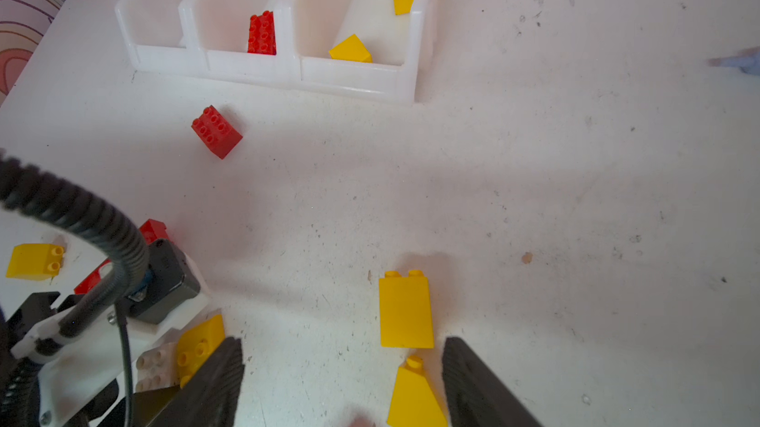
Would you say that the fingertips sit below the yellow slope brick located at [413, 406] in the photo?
No.

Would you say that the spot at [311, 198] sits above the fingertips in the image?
Yes.

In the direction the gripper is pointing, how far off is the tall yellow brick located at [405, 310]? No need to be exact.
About 8 centimetres along the axis.

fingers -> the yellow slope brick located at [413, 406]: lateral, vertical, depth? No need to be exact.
Move the gripper 4 centimetres to the right, 10 centimetres down and 4 centimetres forward.

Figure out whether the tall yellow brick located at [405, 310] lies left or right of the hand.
Confirmed: right.

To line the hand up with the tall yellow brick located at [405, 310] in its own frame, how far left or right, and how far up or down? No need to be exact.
The sideways and vertical offset from the gripper's axis to the tall yellow brick located at [405, 310] is 4 centimetres to the right and 7 centimetres down.

